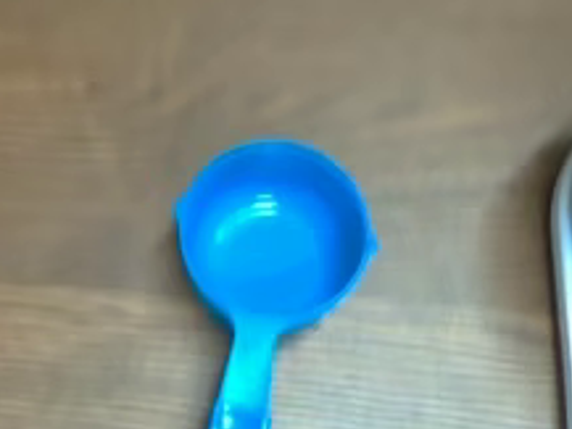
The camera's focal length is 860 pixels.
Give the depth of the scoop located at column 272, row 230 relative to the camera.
Estimated at 43.9 cm.
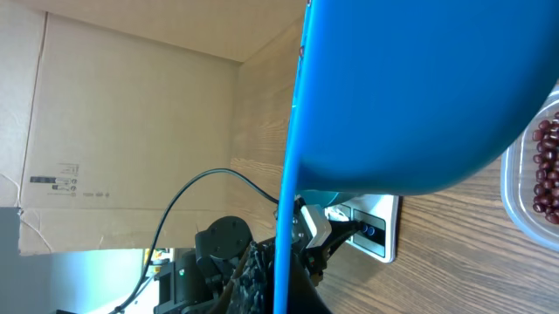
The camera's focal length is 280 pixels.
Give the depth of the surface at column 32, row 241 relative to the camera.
Estimated at 91.0 cm.
